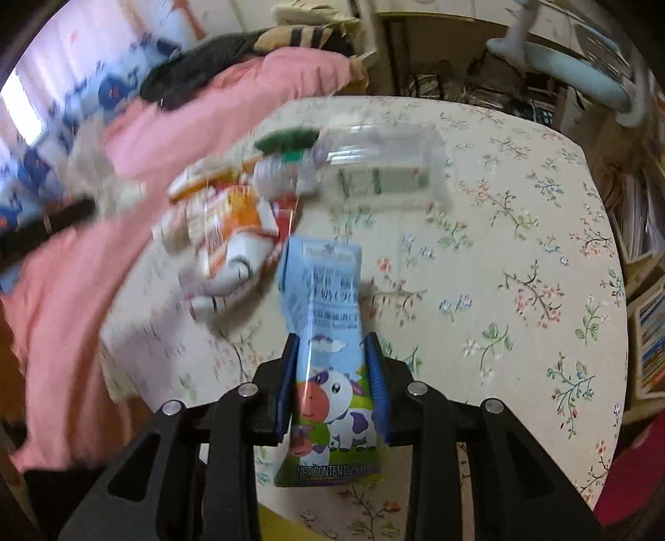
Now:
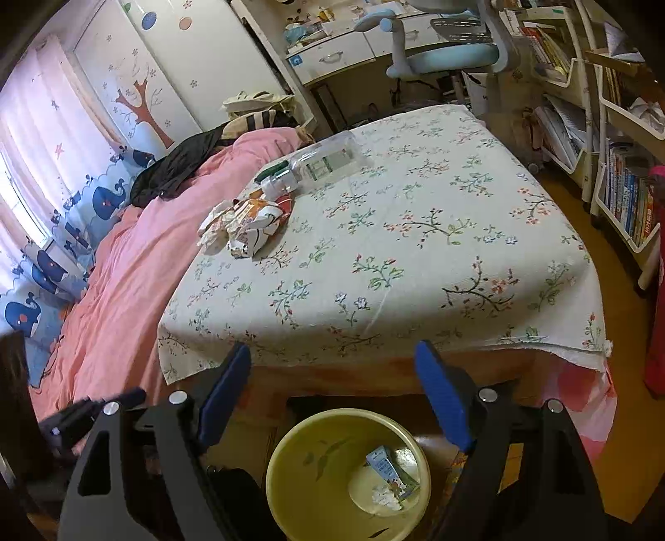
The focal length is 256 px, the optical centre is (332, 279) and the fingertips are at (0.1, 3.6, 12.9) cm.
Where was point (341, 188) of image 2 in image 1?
[384, 240]
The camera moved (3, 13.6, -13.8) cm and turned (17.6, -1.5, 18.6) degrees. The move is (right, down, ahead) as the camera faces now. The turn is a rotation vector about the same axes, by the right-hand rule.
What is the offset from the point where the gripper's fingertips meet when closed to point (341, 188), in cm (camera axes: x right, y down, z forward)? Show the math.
Match in image 1: (384, 240)
Lens distortion: small
Corrected for the turn = (384, 240) rotated by (-17.6, 1.5, -18.6) degrees = (388, 302)
Parallax in y = 302 - 188 = 114 px
Pixels from centre = 302 - 279 = 23 px
Depth = (focal length × move down - pixels from centre × move ahead) / parallax = (256 × 13.6 - 23 × (-13.8)) / 114 = (3481.6 - (-317.4)) / 114 = 3799 / 114 = 33.3 cm
Right of the camera ≈ 1.3 cm
Down from the camera ≈ -12.3 cm
Offset = (right, down, depth) - fingertips = (1.3, -12.3, 33.3) - (0.1, 3.6, 12.9) = (1.2, -15.9, 20.4) cm
Is that point where the fingertips would close? no
